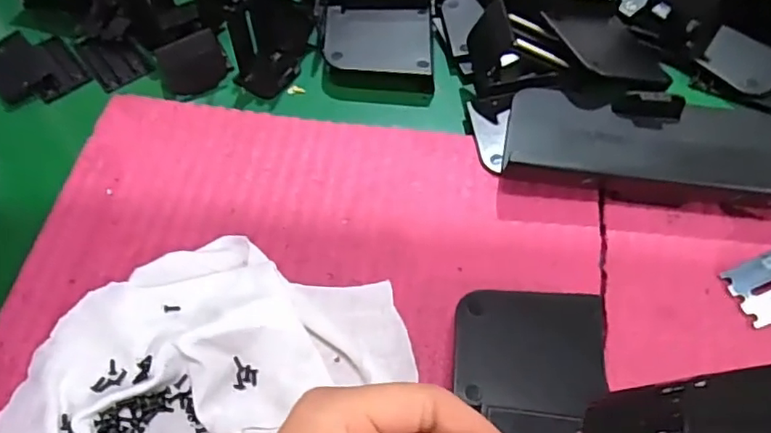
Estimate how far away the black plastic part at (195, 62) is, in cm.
37.2
